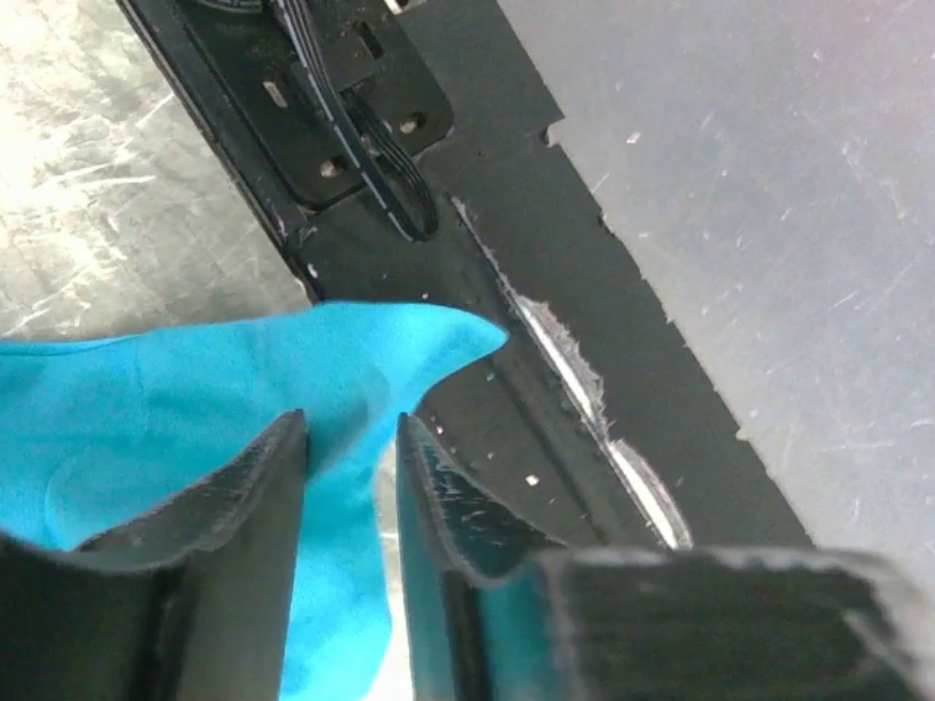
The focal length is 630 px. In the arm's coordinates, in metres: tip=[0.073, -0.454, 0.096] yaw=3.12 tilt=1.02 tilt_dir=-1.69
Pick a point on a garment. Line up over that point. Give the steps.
Garment: at (31, 438)
Where the gripper would land: (338, 429)
Offset right in the image ~ -0.096 m
Offset up in the image ~ -0.005 m
Image right, in the arm's axes = (cos(yaw), sin(yaw)) = (cos(3.12), sin(3.12)) = (-1.000, 0.022)
Image up, in the arm's axes = (-sin(yaw), cos(yaw)) = (-0.022, -1.000)
Move = offset right * image right + offset up * image up = -0.096 * (-1.000, 0.022) + (-0.005) * (-0.022, -1.000) = (0.096, 0.003) m
New position = tip + move = (0.073, -0.454) + (0.096, 0.003) = (0.169, -0.451) m
Length of the move = sqrt(0.096**2 + 0.003**2) = 0.096 m
Already lined up (within 0.02 m)? 0.096 >= 0.02, so no
